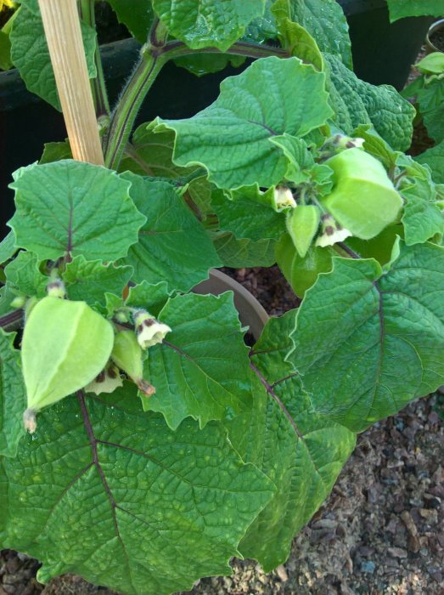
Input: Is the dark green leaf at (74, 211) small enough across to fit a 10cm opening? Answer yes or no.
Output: Yes
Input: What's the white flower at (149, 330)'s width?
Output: About 1.3cm, judging by the image.
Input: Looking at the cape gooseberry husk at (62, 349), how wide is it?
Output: 3.1cm wide.
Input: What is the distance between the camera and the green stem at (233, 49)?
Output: It's 46.7cm away.
